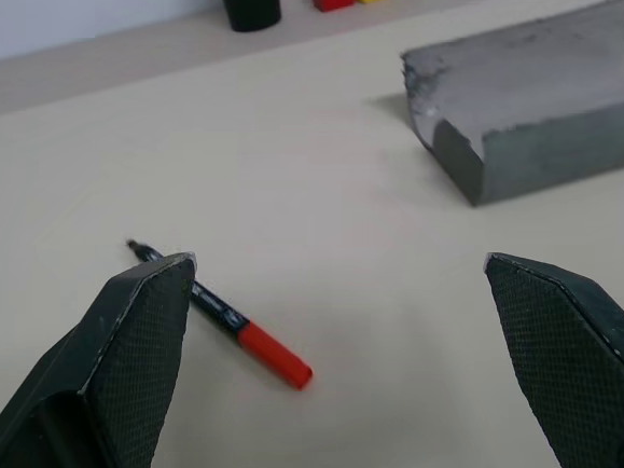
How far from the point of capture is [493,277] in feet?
0.33

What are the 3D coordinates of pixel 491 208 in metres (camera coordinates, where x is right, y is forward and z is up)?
(0.091, 0.216, 0.013)

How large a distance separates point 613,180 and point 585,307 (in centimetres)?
18.9

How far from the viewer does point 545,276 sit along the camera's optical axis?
0.08m

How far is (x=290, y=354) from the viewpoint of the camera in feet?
0.53

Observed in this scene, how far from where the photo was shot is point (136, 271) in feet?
0.27

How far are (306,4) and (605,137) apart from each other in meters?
0.42

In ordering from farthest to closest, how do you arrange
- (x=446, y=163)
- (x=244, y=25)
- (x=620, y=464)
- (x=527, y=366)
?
(x=244, y=25)
(x=446, y=163)
(x=527, y=366)
(x=620, y=464)

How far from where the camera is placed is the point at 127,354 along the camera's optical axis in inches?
2.59

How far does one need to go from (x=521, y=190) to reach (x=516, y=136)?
0.03m

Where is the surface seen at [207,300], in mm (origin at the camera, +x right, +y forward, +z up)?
(-45, 185, -29)

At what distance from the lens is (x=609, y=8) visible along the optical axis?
0.26 meters

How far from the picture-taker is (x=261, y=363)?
16.9 cm

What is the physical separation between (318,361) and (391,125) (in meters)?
0.18

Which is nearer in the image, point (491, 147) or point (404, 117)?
point (491, 147)

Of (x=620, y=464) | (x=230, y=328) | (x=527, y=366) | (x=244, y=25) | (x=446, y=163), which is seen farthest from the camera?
(x=244, y=25)

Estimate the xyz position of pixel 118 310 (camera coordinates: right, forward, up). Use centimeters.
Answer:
(-3.1, 6.7, -1.2)

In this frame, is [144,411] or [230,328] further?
[230,328]

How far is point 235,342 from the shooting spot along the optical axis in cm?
17.9

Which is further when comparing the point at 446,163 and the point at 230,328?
the point at 446,163

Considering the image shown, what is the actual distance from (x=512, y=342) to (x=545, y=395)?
0.052ft

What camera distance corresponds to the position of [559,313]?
0.07m
